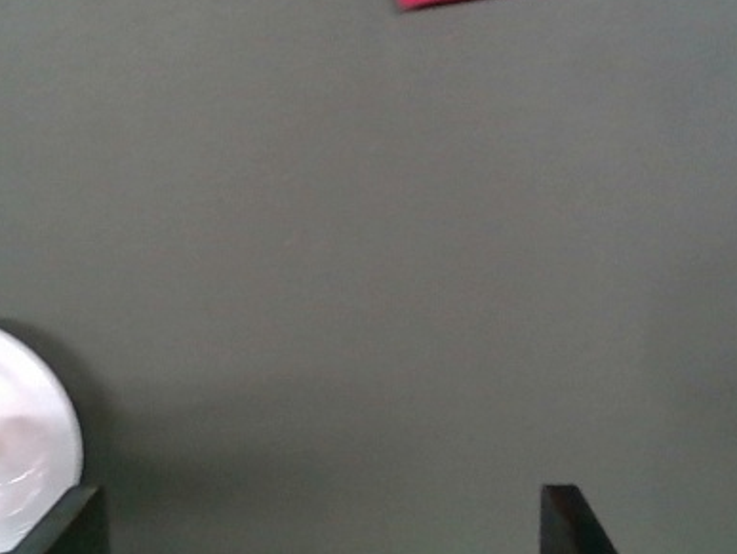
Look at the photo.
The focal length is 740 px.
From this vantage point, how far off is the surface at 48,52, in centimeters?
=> That's 58.0 centimeters.
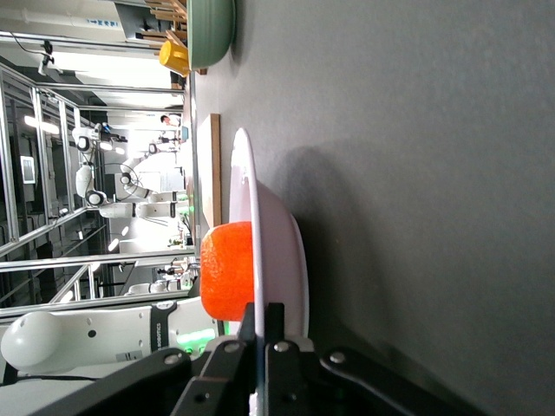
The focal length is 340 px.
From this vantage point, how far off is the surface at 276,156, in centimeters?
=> That's 26.5 centimeters.
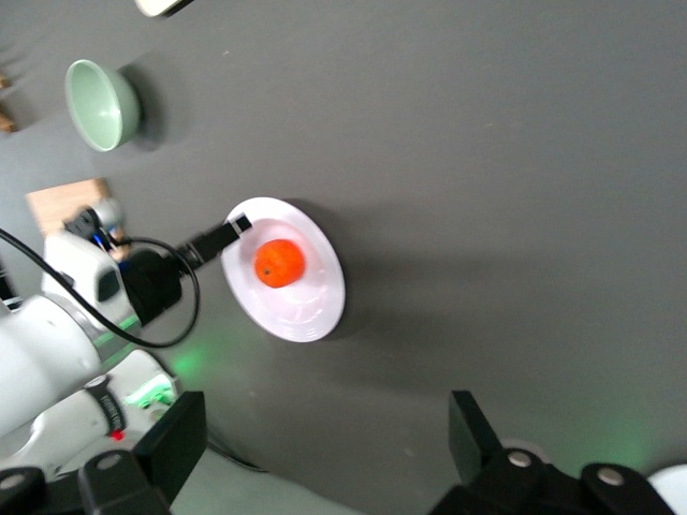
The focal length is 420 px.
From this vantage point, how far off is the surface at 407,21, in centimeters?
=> That's 40.2 centimeters.
